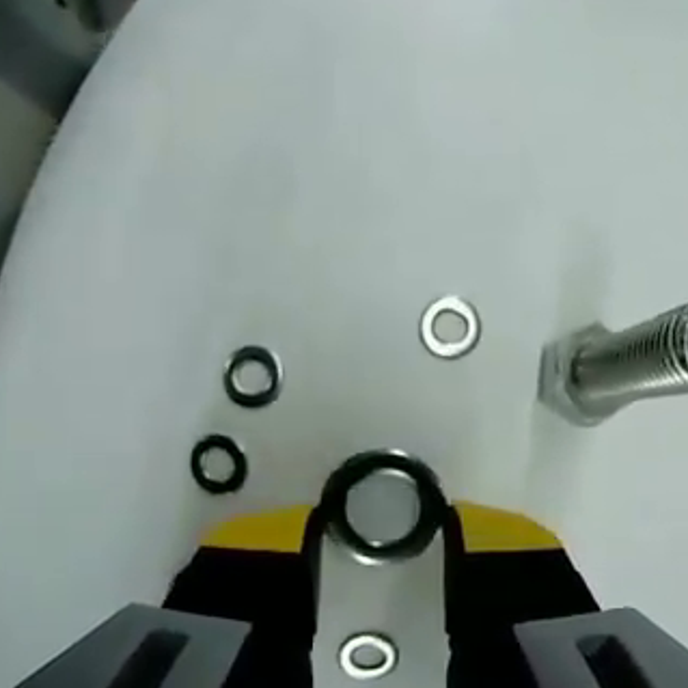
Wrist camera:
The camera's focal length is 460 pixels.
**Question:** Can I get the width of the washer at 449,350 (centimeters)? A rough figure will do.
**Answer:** Approximately 2 cm.

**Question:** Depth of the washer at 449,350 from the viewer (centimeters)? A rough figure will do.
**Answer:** I'd estimate 14 cm.

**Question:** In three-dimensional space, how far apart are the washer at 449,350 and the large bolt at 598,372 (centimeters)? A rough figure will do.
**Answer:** About 5 cm, straight-line.

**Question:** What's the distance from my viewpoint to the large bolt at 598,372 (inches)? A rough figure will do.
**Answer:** 4 in, roughly.

